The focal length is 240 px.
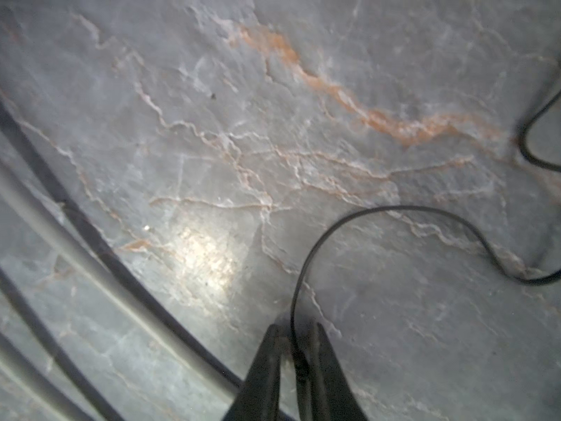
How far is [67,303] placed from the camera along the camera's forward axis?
102mm

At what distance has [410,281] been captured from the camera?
92 millimetres

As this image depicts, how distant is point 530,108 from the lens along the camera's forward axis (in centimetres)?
7.9

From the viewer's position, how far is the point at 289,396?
0.102 metres

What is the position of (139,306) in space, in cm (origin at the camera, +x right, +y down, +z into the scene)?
(-5.7, 3.6, 10.0)

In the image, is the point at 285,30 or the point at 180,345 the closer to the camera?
the point at 285,30

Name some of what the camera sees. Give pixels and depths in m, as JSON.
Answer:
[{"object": "plug", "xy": [300, 368], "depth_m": 0.099}]

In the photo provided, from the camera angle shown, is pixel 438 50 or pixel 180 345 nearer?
pixel 438 50

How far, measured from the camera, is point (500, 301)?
0.091 metres

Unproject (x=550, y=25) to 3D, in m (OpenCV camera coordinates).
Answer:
(0.094, -0.060, 0.074)

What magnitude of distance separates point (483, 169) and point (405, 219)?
0.033 meters

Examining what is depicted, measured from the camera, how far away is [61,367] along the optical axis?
0.107 m

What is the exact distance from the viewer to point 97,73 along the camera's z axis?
3.49 inches

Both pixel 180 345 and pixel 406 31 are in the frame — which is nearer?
pixel 406 31

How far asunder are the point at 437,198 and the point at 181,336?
0.114m

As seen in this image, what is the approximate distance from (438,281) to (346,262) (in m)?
0.038

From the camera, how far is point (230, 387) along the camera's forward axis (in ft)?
0.338
